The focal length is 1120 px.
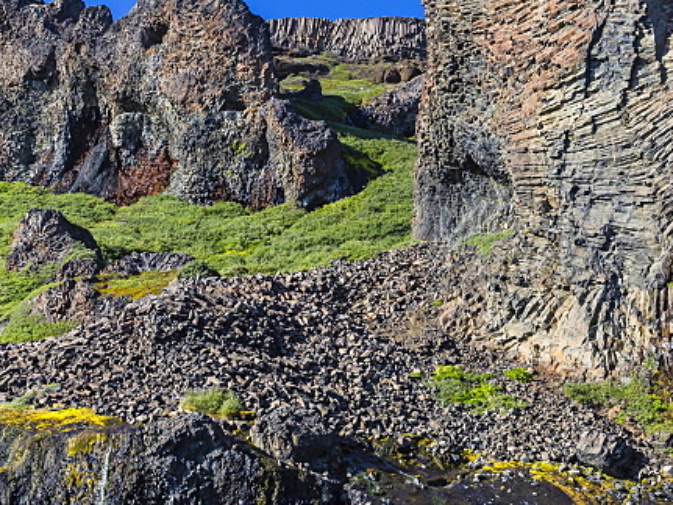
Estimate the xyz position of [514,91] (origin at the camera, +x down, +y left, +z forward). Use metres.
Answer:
(-4.40, -4.87, 30.19)

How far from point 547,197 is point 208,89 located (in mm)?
30296

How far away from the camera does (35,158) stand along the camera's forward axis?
62061mm

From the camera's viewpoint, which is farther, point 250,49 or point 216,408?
point 250,49

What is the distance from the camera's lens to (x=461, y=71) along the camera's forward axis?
3506 centimetres

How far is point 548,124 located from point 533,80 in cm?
153

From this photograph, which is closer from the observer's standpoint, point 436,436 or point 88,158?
point 436,436

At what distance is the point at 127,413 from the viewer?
2189 cm

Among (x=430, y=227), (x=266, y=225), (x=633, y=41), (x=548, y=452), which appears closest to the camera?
(x=548, y=452)

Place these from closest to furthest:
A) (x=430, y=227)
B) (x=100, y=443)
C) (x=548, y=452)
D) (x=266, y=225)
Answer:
(x=100, y=443) → (x=548, y=452) → (x=430, y=227) → (x=266, y=225)

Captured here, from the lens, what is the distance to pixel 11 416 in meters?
20.6

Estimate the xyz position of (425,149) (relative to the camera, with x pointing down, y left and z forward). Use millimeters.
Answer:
(-3470, -3006, 37373)

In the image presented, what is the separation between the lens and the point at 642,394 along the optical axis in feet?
81.9

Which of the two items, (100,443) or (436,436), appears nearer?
(100,443)

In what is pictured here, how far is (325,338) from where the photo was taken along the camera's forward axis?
28520 mm

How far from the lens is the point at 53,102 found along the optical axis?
2448 inches

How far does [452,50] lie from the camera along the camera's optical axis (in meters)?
34.9

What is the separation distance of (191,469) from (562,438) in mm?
8693

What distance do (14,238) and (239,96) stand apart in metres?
16.2

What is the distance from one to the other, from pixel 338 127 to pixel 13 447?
49.1 metres

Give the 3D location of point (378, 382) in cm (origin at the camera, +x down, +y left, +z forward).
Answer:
(299, -99, 2595)

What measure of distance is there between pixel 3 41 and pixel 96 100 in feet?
28.2

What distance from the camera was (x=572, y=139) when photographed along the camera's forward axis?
28106mm
